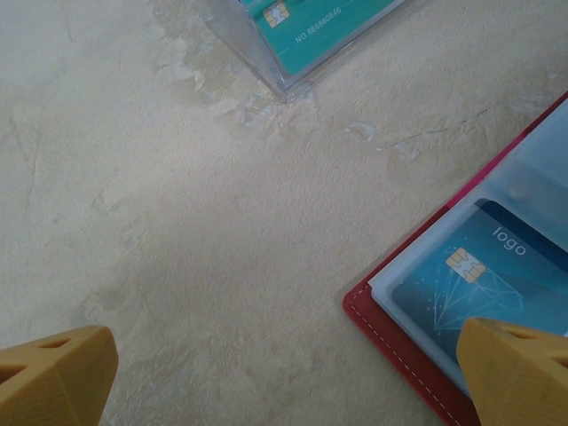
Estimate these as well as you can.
depth diff pixel (514, 63) - pixel (527, 261): 38mm
pixel (63, 251) depth value: 183mm
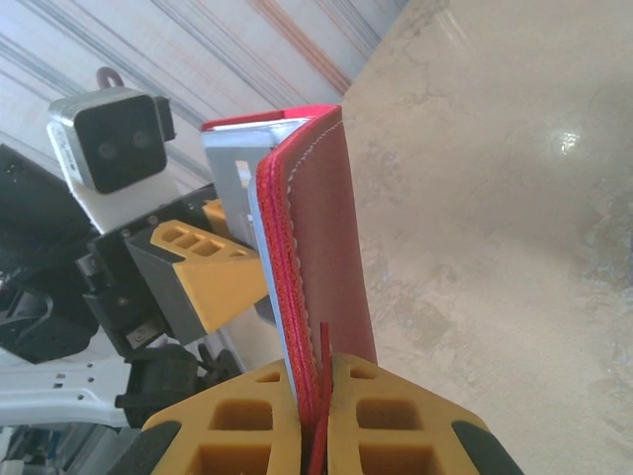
depth diff pixel (54, 204) - pixel (323, 313): 146mm
pixel (113, 324) depth value: 192mm
